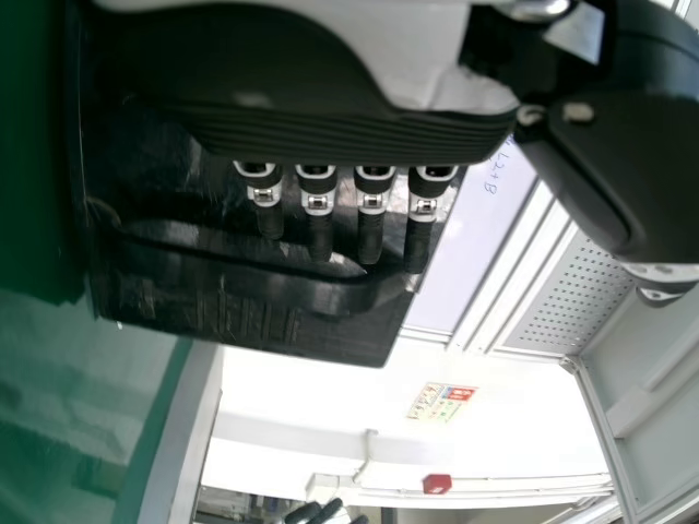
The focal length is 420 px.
**What's the depth to the point at (518, 189)?**
Somewhere near 68.9 centimeters.

**Using depth, how far is the point at (445, 295) from the point at (475, 219)?**
Straight line: 18.2 centimeters.

**From the camera's point of view, is the point at (416, 342) or the point at (475, 219) farther away?**
Farther: the point at (416, 342)

